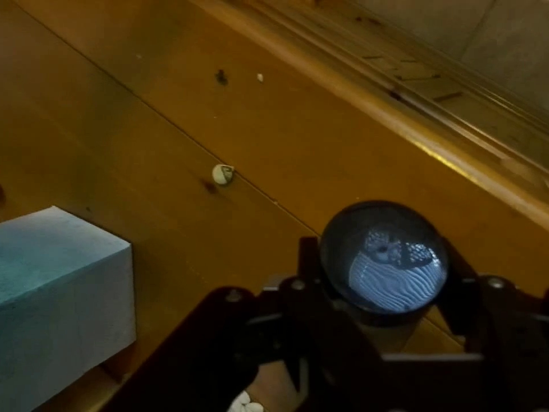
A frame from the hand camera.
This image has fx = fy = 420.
Input: What depth would a depth sensor at the camera report for the spot at pixel 506,84?
Options: 149.0 cm | 38.6 cm | 95.0 cm | 60.6 cm
Output: 95.0 cm
Input: How far away does the spot at pixel 221,227 sit from the point where this was shot?
Options: 11.4 cm | 18.8 cm | 6.9 cm | 30.9 cm
Output: 30.9 cm
Input: What's the camera's distance to the spot at pixel 192,142?
Options: 14.0 cm | 29.9 cm
Output: 29.9 cm
Input: Which one is farther, camera-wise: the spot at pixel 128,278 or the spot at pixel 2,380?
Options: the spot at pixel 128,278 | the spot at pixel 2,380
Output: the spot at pixel 128,278
Input: distance from camera to the spot at pixel 226,19?
Options: 25.7 cm | 92.4 cm | 48.7 cm | 175.4 cm
Output: 25.7 cm
